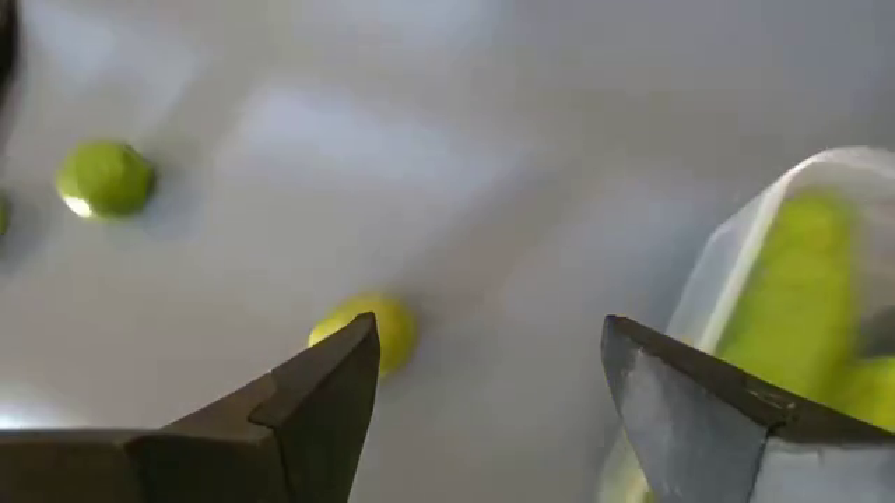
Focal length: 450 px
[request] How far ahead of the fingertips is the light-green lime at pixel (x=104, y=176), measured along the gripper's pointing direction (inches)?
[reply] 7.3 in.
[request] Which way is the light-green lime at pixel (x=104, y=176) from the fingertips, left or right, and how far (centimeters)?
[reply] Left by 22.9 cm.
